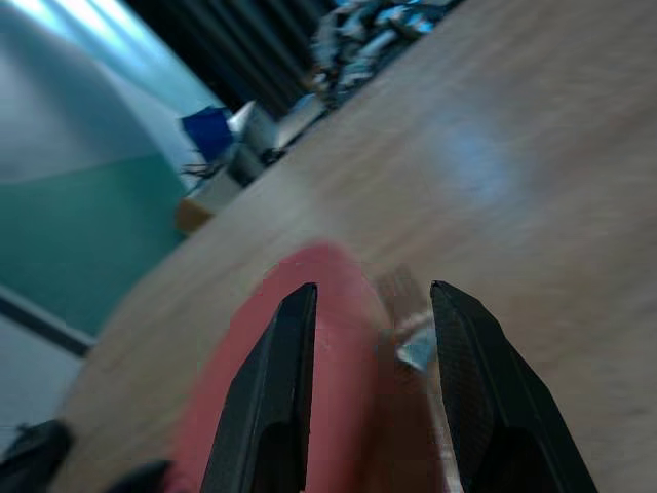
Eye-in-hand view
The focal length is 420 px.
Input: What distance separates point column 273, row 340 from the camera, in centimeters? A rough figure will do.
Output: 8 centimeters
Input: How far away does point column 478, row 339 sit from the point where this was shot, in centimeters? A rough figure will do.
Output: 8 centimeters
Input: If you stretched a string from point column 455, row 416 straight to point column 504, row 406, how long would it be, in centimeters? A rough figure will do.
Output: 2 centimeters
